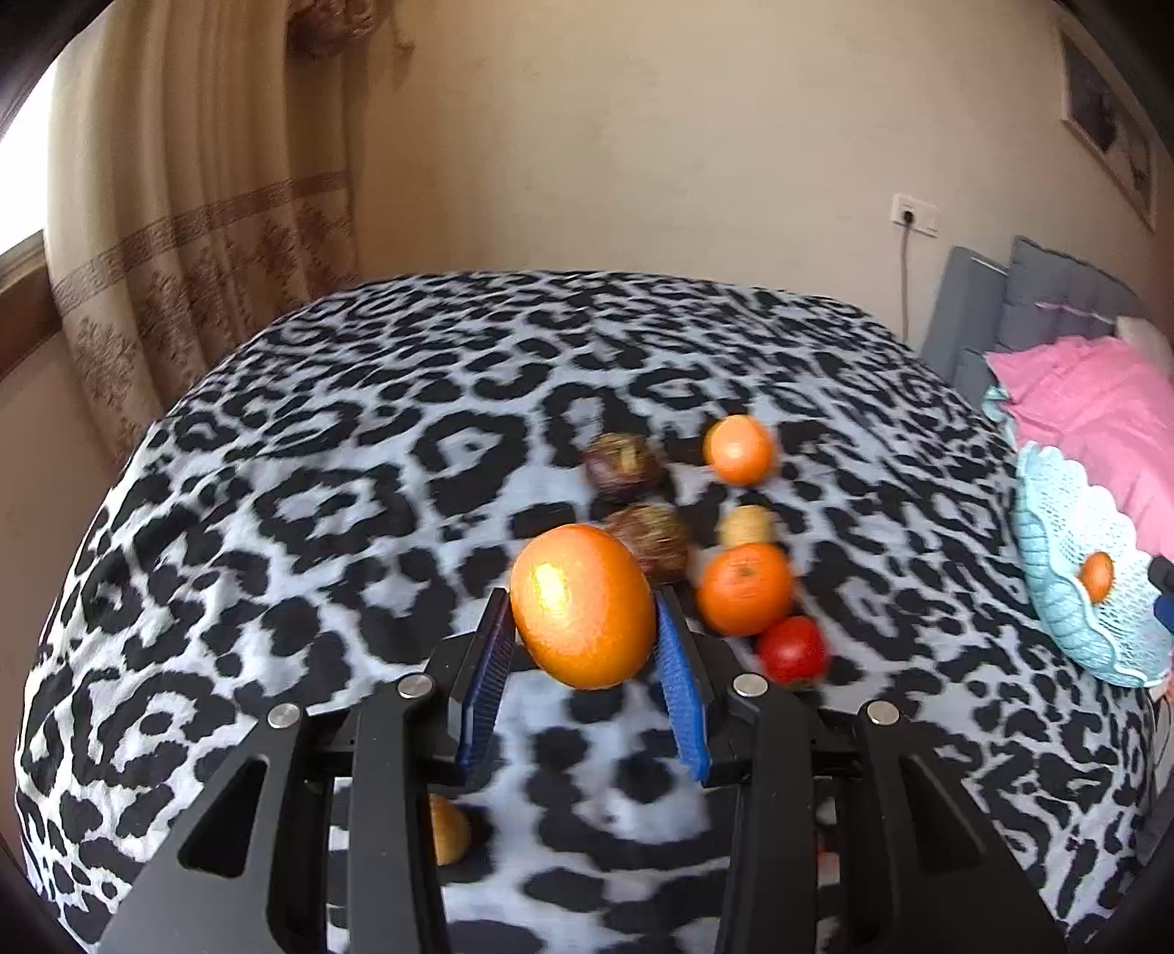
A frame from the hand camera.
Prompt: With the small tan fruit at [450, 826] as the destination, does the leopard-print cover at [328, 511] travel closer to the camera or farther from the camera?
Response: Closer.

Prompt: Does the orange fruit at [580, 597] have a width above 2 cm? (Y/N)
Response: Y.

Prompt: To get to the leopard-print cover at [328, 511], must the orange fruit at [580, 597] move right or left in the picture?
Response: Left.

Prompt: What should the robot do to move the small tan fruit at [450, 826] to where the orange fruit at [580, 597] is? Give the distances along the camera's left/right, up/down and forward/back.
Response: Right 3.9 cm; up 7.6 cm; back 0.1 cm.

